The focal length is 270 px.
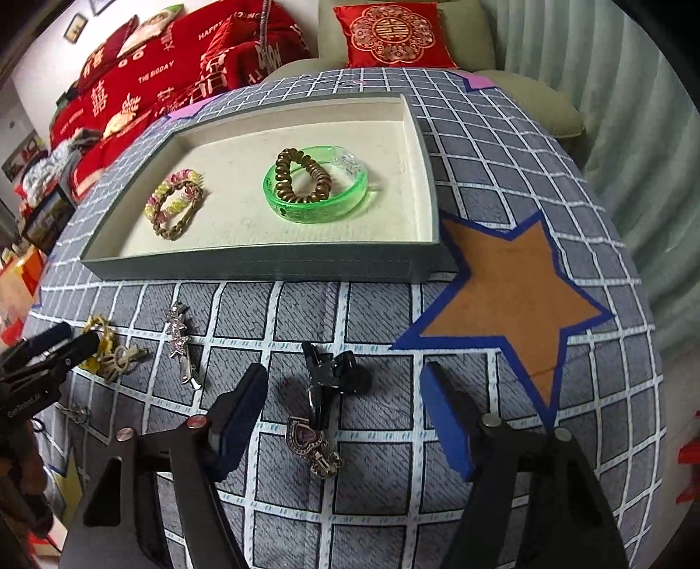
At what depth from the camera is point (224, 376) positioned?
13.4 cm

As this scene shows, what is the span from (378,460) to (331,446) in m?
0.02

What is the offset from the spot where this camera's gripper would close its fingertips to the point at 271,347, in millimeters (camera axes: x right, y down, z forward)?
(-39, -11, 10)

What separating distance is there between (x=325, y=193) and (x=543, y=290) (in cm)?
15.6

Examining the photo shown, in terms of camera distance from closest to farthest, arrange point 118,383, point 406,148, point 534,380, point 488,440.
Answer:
point 488,440
point 534,380
point 118,383
point 406,148

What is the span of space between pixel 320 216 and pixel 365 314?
7.4cm

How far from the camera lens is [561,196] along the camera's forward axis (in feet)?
0.58

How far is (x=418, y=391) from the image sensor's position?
0.396ft

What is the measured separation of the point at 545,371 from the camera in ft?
0.37

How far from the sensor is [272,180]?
0.19 metres

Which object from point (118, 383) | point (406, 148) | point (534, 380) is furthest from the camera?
point (406, 148)

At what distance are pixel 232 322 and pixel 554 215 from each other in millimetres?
257

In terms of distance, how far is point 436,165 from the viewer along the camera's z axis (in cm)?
19.8

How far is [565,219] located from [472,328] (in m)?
0.15

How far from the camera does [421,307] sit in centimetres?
14.1

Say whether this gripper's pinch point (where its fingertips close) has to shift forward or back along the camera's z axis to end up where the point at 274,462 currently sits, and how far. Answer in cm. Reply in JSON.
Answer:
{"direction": "back", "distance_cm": 1.9}

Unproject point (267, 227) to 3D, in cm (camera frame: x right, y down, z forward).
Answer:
(-5.2, -5.0, 17.8)

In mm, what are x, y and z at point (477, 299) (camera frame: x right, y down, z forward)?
(76, 0, 139)

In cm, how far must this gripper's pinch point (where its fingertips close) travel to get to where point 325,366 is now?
1.6

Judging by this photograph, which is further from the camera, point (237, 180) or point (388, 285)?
point (237, 180)

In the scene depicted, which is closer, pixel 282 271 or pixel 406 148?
pixel 282 271

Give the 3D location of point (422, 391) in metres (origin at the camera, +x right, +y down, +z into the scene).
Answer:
(0.035, 0.041, 0.111)

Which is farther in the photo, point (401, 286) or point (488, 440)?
point (401, 286)

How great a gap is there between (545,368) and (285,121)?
326 mm

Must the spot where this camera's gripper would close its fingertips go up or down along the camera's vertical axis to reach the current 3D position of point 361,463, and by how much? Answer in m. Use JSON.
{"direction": "down", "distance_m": 0.039}

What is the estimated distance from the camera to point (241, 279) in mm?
161

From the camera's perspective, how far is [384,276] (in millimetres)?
143
